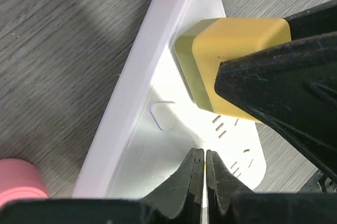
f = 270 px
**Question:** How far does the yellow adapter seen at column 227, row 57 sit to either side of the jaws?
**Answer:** 1.0cm right

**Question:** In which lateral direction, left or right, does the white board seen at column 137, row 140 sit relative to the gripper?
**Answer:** Left

